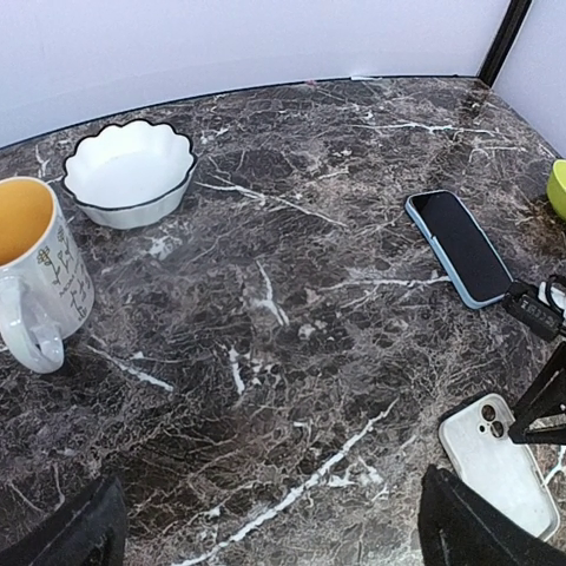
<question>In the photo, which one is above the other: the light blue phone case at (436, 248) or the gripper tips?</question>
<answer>The light blue phone case at (436, 248)</answer>
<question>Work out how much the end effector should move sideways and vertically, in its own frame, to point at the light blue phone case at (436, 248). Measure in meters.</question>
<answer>Right by 0.179 meters, then down by 0.041 meters</answer>
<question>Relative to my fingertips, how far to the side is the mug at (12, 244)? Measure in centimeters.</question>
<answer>Left by 21.0 centimeters</answer>
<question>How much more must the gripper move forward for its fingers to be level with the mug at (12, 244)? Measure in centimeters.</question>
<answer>21.2 centimeters</answer>
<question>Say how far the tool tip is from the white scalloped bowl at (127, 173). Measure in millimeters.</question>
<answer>399 millimeters</answer>
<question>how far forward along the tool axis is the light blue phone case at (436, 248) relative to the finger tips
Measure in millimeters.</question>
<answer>323 millimeters</answer>
